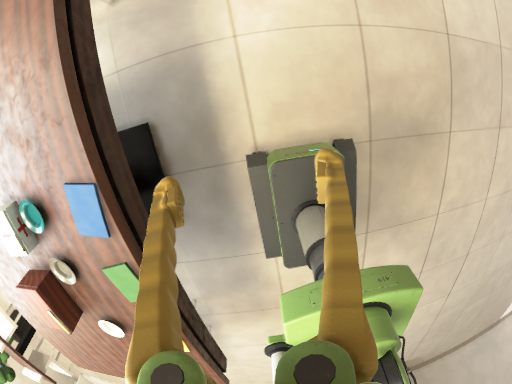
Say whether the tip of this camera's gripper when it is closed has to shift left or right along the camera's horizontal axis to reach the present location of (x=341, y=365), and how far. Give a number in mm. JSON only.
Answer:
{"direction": "right", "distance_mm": 25}

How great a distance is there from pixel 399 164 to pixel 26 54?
1602mm

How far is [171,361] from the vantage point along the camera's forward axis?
0.160 ft

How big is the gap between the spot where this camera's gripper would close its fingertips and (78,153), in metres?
0.40

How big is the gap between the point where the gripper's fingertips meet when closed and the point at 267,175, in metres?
0.91

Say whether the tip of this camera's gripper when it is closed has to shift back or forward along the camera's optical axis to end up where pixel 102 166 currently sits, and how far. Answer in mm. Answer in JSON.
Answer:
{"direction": "forward", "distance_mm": 261}

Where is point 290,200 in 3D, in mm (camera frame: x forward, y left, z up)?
(1034, -148, -36)

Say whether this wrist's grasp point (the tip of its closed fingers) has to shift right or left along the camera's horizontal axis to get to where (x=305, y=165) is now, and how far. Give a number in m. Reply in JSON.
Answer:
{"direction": "right", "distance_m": 0.207}

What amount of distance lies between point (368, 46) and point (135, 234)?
1231 mm

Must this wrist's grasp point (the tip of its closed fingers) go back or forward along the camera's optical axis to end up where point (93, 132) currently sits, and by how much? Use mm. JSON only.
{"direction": "forward", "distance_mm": 251}

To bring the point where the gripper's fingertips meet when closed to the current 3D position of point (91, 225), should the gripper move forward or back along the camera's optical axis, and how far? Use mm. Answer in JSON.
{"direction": "forward", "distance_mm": 271}

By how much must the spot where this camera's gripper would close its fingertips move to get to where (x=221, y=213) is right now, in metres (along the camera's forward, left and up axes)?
(1.159, 0.185, -0.129)

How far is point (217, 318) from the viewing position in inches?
70.24

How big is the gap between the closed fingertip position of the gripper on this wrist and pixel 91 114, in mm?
435

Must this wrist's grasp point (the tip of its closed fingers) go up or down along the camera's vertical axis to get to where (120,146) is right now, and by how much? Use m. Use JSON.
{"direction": "up", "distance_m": 0.098}

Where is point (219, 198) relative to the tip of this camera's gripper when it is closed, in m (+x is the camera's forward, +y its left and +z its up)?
(1.117, 0.189, -0.045)

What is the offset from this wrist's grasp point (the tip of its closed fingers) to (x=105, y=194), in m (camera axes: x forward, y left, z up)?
(0.260, 0.303, -0.016)

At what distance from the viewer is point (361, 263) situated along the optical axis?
5.076 ft

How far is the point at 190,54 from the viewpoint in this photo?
95.8 cm

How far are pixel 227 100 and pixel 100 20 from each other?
0.82 metres
